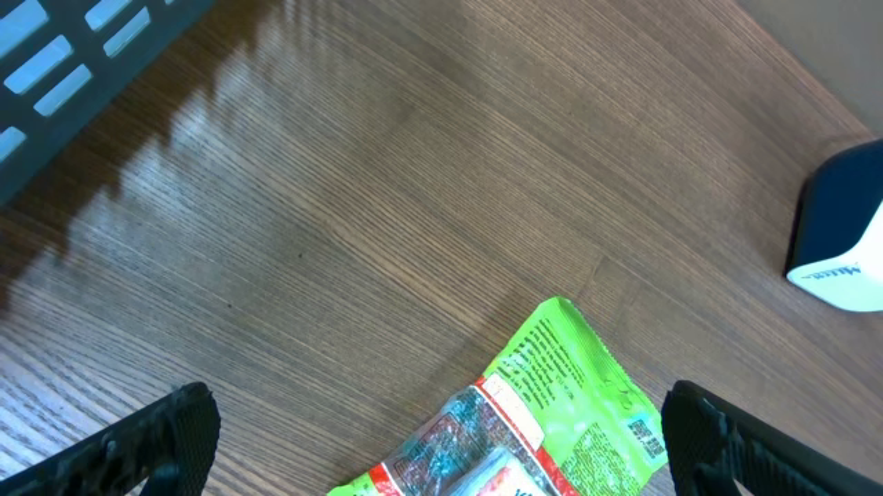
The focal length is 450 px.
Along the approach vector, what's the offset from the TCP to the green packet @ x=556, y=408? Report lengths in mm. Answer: 123
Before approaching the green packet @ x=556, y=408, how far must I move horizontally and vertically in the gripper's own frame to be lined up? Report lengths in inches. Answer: right by 2.7, then down by 5.0
